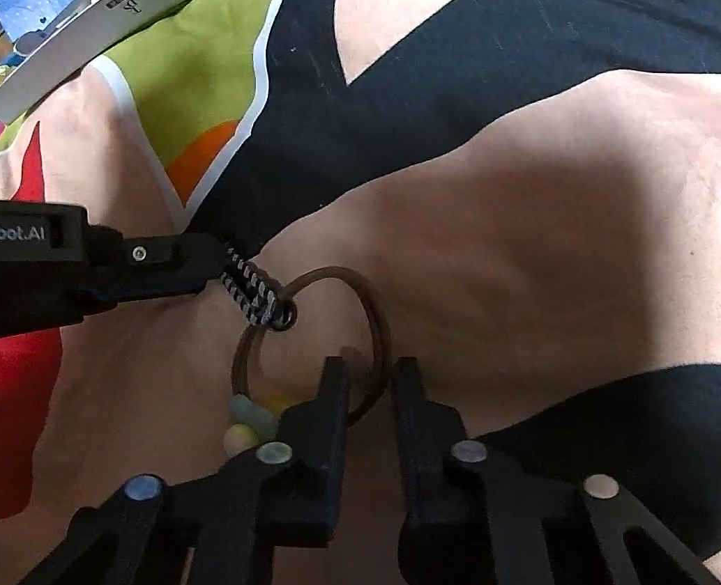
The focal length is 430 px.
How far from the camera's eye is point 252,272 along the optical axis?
0.150 metres

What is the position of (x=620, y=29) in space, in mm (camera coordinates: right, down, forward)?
(85, -84, 101)

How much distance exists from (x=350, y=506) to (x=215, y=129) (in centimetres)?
15.4

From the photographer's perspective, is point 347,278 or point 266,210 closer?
point 347,278

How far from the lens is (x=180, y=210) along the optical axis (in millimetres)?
184

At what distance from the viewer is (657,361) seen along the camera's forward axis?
8.5 centimetres

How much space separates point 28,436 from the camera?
0.166m

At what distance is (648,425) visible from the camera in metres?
0.083

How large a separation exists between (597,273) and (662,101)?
56 mm

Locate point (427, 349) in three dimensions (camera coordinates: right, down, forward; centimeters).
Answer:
(1.8, 1.6, 11.8)

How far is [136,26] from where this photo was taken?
21.2 centimetres

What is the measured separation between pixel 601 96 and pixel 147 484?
14.8 centimetres

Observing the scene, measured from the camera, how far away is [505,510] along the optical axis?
0.210 feet

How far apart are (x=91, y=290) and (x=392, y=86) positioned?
0.428 feet

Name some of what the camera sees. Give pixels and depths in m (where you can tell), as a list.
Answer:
- brown hair ring (372, 313)
- black-and-white checked hair clip (250, 292): 0.148 m
- patterned bedspread (620, 208): 0.093 m

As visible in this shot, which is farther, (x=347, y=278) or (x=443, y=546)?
(x=347, y=278)

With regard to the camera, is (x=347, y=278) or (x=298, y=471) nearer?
(x=298, y=471)

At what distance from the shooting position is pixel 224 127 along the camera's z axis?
0.165 metres
